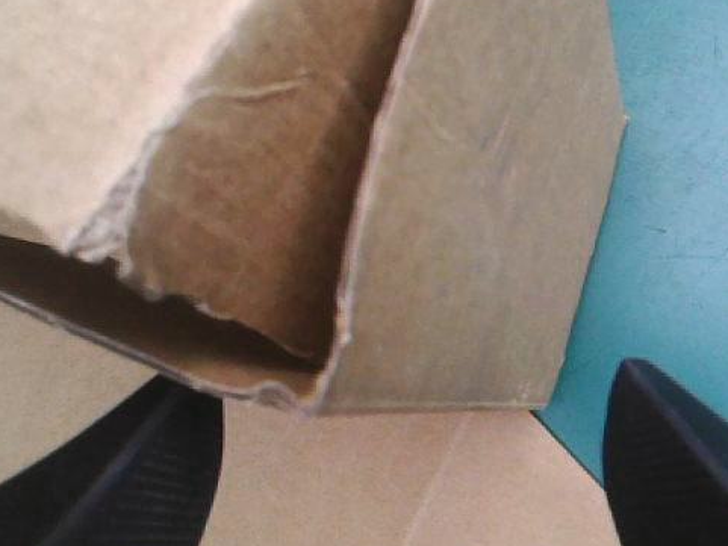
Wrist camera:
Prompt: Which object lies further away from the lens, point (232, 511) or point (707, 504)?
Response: point (232, 511)

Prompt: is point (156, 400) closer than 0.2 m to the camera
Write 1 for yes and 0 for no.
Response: 1

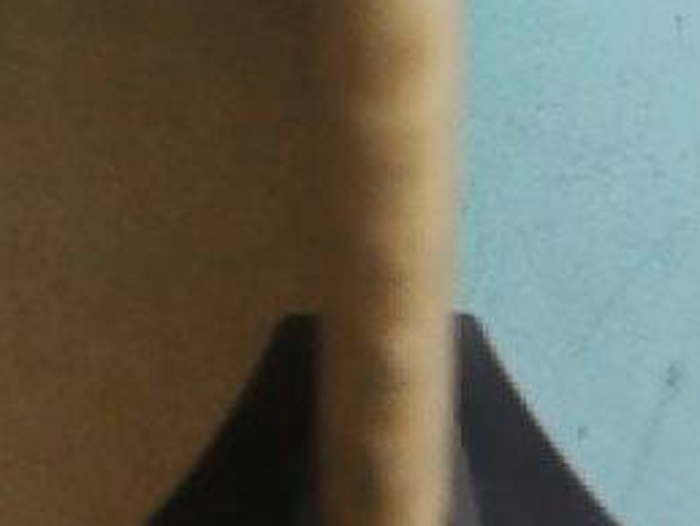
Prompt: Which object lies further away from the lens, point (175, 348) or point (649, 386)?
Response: point (649, 386)

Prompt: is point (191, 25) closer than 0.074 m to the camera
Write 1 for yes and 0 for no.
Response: 0

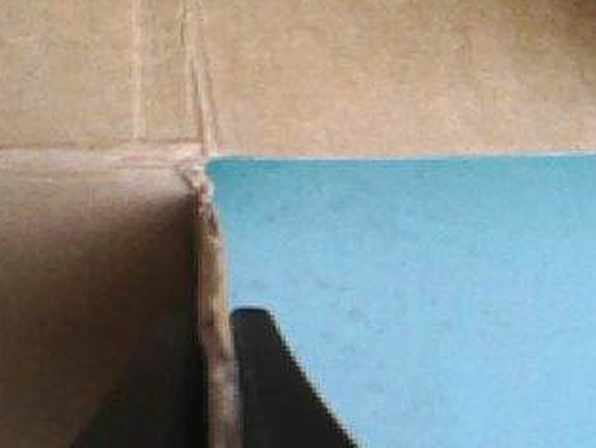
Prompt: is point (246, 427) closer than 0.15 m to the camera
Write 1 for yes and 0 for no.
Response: 1

